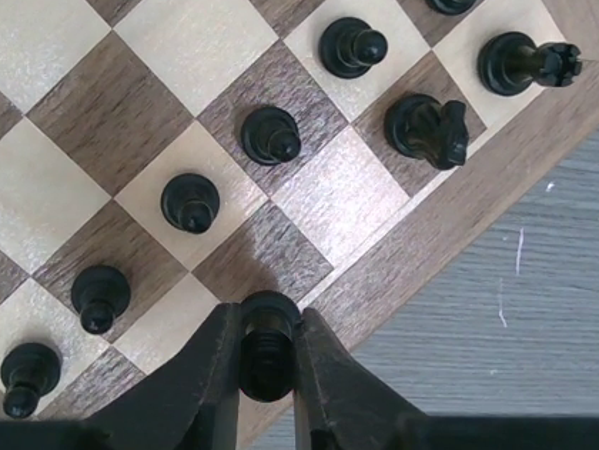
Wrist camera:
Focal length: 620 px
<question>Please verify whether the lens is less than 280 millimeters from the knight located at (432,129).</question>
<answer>yes</answer>
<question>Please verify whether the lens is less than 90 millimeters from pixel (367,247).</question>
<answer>no</answer>
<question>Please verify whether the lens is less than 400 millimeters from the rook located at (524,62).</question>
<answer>yes</answer>
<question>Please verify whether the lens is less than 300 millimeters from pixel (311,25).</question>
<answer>yes</answer>
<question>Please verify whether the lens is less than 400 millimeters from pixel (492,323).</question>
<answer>yes</answer>
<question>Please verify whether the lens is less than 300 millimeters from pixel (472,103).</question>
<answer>yes</answer>
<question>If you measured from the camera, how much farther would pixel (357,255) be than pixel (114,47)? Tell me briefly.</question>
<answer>The difference in camera distance, pixel (357,255) minus pixel (114,47), is 31 millimeters.</answer>
